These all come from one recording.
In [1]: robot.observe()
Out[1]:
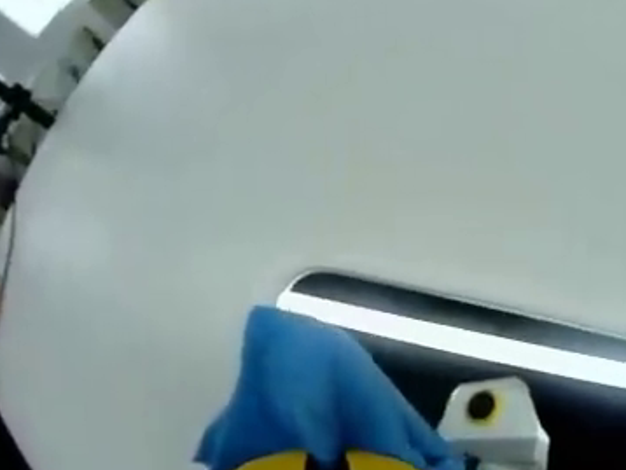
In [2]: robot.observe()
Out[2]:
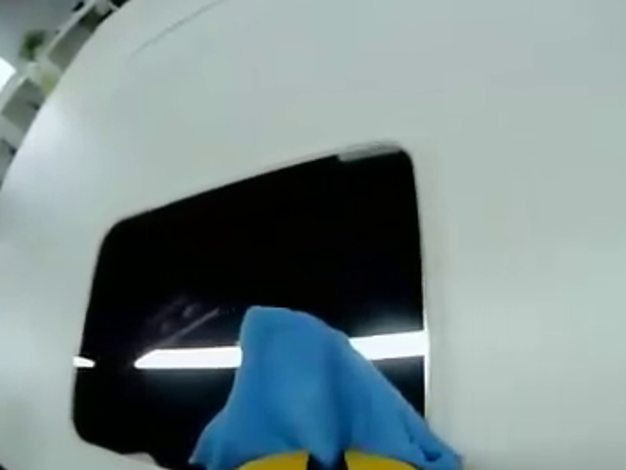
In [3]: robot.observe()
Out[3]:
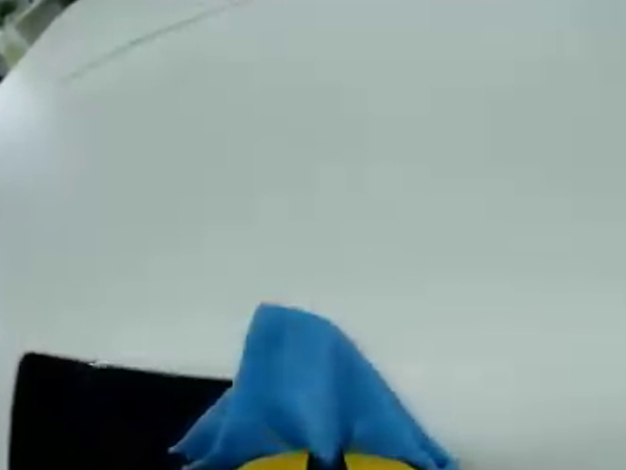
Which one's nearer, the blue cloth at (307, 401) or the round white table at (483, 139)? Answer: The blue cloth
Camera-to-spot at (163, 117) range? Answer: 25.7 centimetres
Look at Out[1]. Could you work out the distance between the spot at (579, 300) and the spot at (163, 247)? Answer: 22.6 centimetres
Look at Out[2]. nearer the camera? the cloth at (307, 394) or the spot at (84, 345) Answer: The cloth at (307, 394)
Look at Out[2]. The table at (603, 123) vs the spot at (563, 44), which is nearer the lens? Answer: The table at (603, 123)
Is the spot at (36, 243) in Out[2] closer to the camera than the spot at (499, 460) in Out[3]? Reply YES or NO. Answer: NO
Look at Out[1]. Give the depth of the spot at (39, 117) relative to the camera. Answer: 70.8 centimetres
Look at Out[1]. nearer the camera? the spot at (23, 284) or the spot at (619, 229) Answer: The spot at (619, 229)
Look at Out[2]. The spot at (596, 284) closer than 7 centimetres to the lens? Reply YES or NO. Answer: NO
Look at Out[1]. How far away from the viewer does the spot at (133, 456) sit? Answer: 16.6 centimetres
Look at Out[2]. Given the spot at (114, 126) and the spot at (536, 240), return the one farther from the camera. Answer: The spot at (114, 126)
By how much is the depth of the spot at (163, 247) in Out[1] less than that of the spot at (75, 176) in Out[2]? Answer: 14.2 centimetres
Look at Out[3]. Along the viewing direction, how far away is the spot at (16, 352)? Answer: 19.3 centimetres
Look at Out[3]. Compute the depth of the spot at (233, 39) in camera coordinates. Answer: 29.1 centimetres
